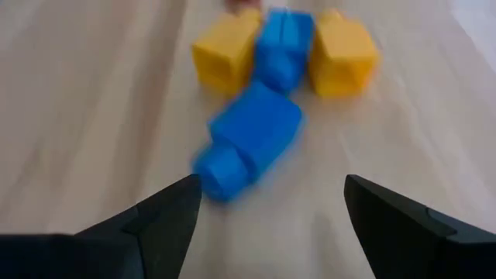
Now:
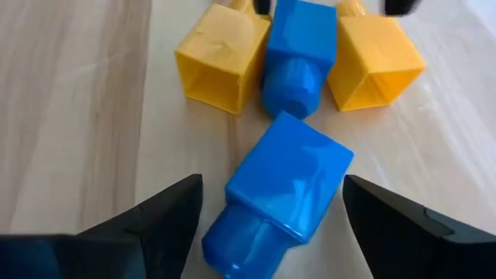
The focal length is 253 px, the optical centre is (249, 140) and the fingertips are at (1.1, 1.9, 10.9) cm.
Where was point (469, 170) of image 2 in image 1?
[428, 153]
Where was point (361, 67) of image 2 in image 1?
[327, 57]
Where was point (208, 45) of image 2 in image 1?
[217, 42]
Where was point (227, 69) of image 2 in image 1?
[225, 55]
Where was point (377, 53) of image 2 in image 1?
[340, 48]
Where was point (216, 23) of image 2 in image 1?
[222, 26]
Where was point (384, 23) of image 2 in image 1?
[350, 26]
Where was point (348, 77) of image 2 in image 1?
[321, 67]
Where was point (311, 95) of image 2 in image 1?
[287, 77]
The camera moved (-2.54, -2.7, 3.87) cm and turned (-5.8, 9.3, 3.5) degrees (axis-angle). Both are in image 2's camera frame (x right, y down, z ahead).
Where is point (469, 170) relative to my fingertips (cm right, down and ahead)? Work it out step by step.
Match in image 1: (428, 153)
Lens distortion: small
Without the rotation = (428, 153) rotated by (5.8, -9.3, -3.5) degrees = (372, 119)
Shift in x = 372 − 469 = -97 px
Pixels from centre = 372 − 249 = 123 px
Depth = (focal length × move right − pixels from centre × move ahead) / shift = (253 × (-2.54) − 123 × 3.87) / (-97) = (-642.62 − 476.01) / (-97) = -1118.63 / (-97) = 11.5 cm
Right of the camera = (x − centre x) × depth / focal length = (469 − 249) × 11.5 / 253 = 10.0 cm
Down from the camera = (y − centre y) × depth / focal length = (170 − 140) × 11.5 / 253 = 1.4 cm
From the fingertips = (right, down, depth) − fingertips = (10.0, 1.4, 11.5) − (1.1, 1.9, 10.9) = (8.9, -0.5, 0.6) cm
Between the fingers? no
